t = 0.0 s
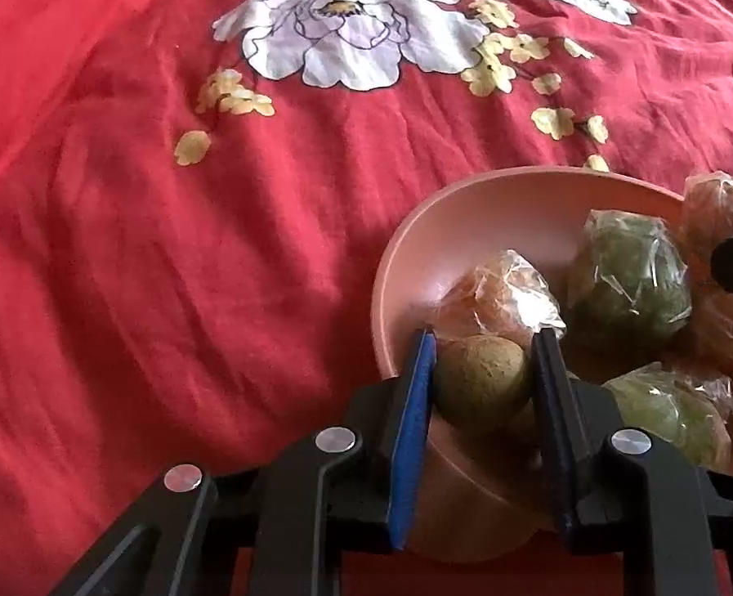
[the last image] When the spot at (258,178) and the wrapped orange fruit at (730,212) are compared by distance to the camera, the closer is the wrapped orange fruit at (730,212).
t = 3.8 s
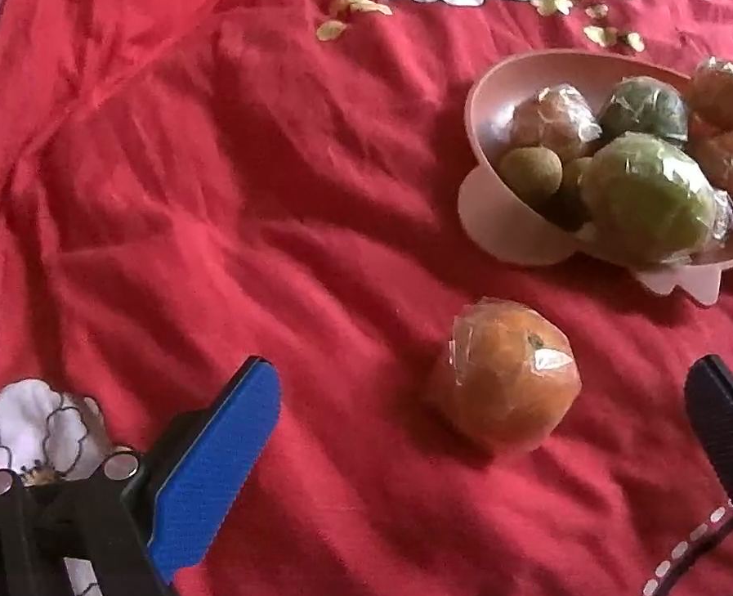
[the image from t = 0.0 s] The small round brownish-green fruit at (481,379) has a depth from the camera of 11 centimeters.
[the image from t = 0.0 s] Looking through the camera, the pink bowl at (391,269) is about 15 centimeters away.
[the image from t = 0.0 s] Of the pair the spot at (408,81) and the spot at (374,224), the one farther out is the spot at (408,81).
